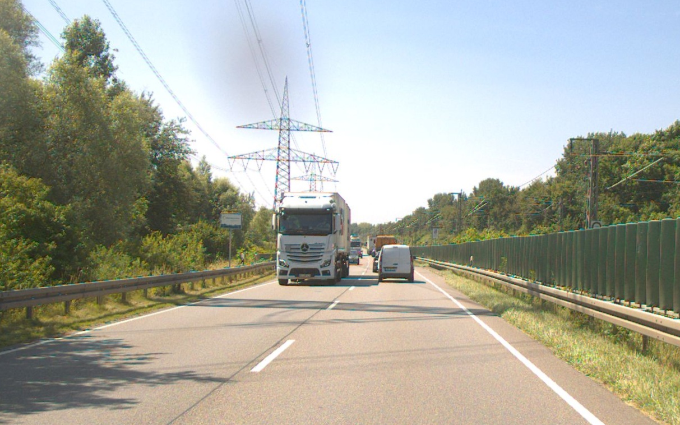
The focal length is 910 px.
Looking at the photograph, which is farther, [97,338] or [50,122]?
[50,122]

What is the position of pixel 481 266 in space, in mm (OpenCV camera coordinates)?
(6359, 2291, 40426)

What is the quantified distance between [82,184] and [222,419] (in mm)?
39020

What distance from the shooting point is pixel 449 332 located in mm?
17286

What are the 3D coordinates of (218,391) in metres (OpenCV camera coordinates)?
(-1.30, 1.84, 9.85)

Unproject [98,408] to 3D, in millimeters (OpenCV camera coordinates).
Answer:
(-2296, 1785, 8825)

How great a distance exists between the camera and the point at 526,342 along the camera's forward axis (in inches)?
598

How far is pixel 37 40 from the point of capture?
49904 millimetres

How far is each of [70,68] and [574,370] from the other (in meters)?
37.8

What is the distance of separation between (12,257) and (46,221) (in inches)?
119

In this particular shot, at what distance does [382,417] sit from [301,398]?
1.34m

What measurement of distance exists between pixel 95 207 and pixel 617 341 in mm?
32923

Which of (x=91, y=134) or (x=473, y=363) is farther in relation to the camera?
(x=91, y=134)

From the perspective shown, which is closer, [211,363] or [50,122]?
[211,363]

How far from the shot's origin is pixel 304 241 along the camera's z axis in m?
40.1

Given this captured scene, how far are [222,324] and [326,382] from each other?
879 centimetres

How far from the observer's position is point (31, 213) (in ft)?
82.6

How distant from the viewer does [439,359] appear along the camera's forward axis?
12.8 meters

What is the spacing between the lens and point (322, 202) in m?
40.7

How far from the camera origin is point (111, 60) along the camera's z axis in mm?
53898

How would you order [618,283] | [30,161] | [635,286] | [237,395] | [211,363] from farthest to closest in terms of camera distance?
[30,161] > [618,283] > [635,286] > [211,363] > [237,395]

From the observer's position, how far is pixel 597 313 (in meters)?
14.9

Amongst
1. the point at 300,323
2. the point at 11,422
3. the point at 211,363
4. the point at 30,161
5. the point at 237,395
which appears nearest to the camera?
the point at 11,422
